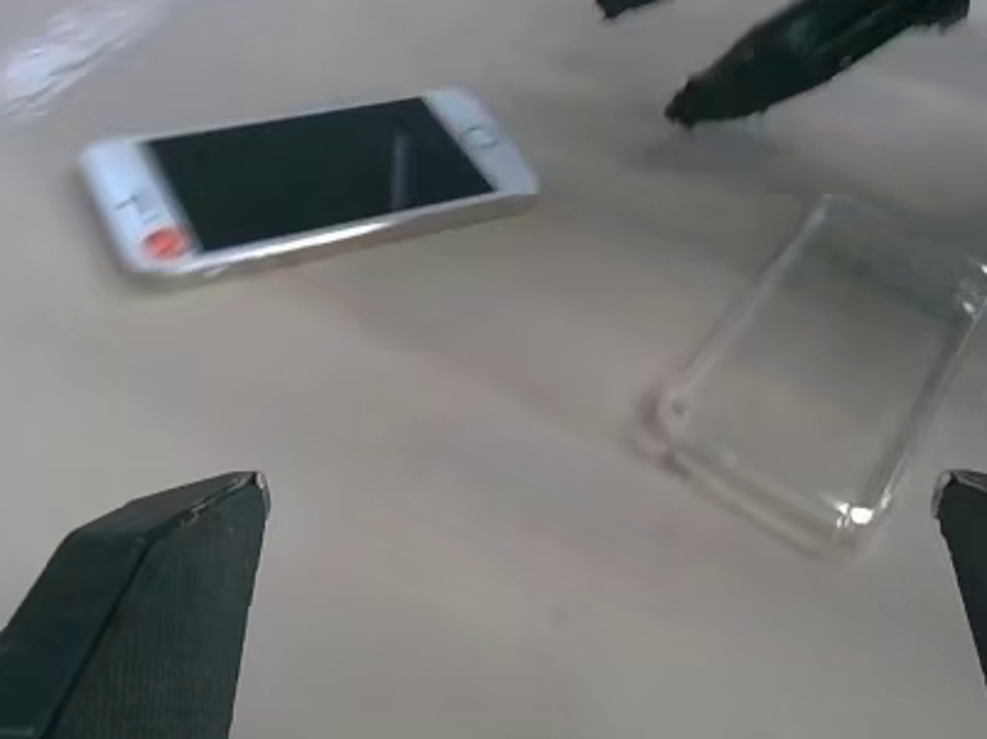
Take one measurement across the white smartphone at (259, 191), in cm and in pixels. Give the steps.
True span ≈ 11.9 cm
Edges: (101, 215), (519, 154)
Span in pixels = √((519 - 101)² + (215 - 154)²) = 422 px
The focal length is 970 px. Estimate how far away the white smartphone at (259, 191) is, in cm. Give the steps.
Distance from the camera = focal length · true span / span in pixels = 970 · 11.9 / 422 = 27.4 cm
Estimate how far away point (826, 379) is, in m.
0.26
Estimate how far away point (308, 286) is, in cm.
24.8
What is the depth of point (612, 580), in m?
0.21
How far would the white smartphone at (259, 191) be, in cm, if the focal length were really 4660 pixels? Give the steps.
Distance from the camera = focal length · true span / span in pixels = 4660 · 11.9 / 422 = 131.4 cm
